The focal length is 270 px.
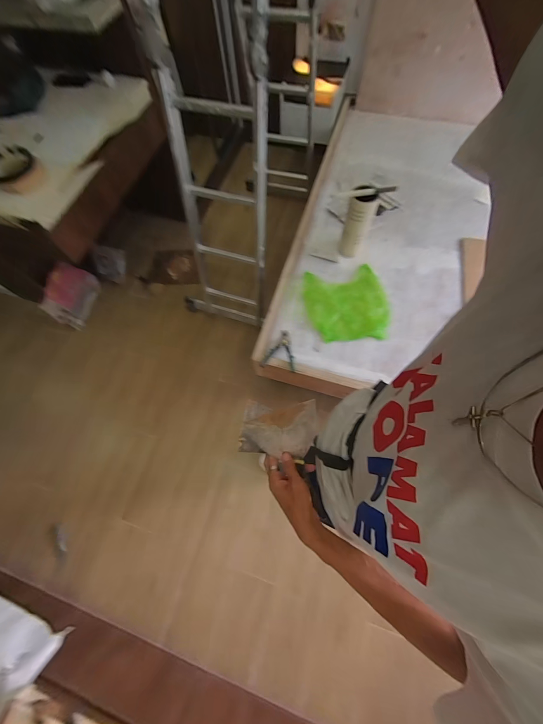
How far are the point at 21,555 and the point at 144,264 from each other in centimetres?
174.4

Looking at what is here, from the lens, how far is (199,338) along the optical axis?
157.3 cm

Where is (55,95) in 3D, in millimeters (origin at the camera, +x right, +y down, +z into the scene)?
(-961, -1183, 1196)

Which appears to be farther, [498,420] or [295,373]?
[295,373]

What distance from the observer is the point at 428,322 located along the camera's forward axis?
4.085ft

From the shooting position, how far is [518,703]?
0.552 feet

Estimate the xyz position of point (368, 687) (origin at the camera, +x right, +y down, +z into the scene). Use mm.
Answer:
(362, 1216, 1006)

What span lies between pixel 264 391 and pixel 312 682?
3.877 feet

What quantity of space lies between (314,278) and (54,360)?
162.1cm

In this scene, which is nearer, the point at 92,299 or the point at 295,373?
the point at 295,373

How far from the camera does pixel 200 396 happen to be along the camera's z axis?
1.526 meters

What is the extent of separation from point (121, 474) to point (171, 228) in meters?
1.552

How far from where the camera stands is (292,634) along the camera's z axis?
1.082 meters

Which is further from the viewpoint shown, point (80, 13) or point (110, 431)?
point (110, 431)

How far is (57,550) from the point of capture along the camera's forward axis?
1.291 meters

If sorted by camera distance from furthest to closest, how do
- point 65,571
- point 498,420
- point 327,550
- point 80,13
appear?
point 65,571 > point 80,13 > point 327,550 > point 498,420

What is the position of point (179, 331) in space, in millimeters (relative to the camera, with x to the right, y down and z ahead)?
(-554, -182, 1616)

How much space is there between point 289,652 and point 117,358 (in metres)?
1.616

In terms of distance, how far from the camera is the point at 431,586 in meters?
0.214

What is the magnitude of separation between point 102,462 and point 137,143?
1587mm

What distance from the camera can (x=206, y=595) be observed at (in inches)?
44.25

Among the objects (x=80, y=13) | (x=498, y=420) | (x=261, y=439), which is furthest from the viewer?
(x=80, y=13)

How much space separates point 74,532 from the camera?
1293mm
